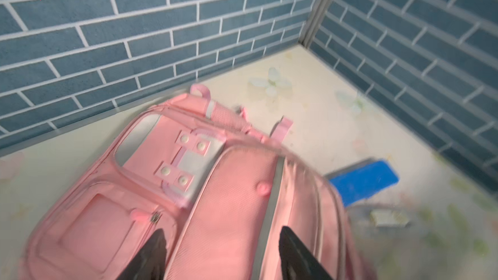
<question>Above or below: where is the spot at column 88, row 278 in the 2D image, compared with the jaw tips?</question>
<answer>below</answer>
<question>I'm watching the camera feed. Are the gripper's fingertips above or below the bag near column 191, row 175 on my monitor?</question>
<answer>below</answer>
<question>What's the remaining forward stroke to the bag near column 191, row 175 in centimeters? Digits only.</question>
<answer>18.4</answer>
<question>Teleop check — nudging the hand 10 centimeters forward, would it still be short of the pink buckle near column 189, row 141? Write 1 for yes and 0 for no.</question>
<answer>1</answer>
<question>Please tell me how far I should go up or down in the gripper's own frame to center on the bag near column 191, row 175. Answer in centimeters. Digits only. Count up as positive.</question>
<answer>-12.0</answer>
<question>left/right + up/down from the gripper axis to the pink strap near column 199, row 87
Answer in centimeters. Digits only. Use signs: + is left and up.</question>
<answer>(5.1, -5.1)</answer>
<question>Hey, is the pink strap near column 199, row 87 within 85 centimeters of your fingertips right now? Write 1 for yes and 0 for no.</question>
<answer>1</answer>
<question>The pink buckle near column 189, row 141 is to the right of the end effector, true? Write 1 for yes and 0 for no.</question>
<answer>0</answer>
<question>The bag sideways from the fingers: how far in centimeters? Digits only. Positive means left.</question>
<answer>4.5</answer>
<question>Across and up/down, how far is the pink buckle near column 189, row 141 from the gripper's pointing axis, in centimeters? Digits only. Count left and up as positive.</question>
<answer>(5.3, -9.1)</answer>
